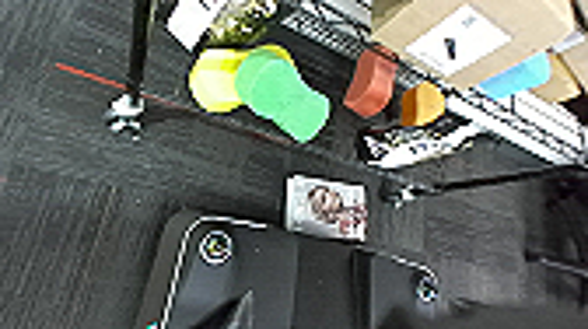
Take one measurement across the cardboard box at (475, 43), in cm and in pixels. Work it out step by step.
Actual size ≈ 18.6 cm
Edge pixels: (379, 43), (554, 43)
Size in the image = 554 - 379 = 175 px
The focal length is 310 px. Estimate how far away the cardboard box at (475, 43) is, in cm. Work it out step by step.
Depth = focal length × actual size / size in the image = 310 × 18.6 / 175 = 32.9 cm
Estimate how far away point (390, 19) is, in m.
0.334
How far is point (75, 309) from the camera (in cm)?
67.2
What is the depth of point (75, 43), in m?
0.750
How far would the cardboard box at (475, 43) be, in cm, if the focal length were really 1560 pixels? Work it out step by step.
Depth = focal length × actual size / size in the image = 1560 × 18.6 / 175 = 165.8 cm
